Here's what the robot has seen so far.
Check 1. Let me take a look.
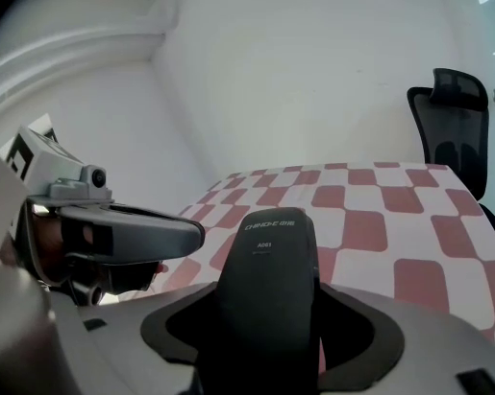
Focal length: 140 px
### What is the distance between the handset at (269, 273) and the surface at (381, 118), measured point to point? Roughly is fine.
Around 988mm.

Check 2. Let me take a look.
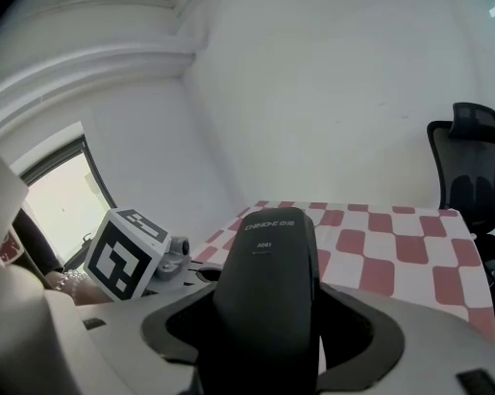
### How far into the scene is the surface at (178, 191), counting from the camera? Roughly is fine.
Around 1305mm.

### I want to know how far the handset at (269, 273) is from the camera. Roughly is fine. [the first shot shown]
Around 85mm.

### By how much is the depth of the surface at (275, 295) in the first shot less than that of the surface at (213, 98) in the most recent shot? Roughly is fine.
1104mm.

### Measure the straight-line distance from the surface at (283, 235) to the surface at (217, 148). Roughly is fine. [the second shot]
Around 1485mm.

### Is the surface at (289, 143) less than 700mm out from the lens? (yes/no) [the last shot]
No.

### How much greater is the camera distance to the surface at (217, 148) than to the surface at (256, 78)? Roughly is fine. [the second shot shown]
Around 563mm.

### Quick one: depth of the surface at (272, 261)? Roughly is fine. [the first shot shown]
Around 90mm.

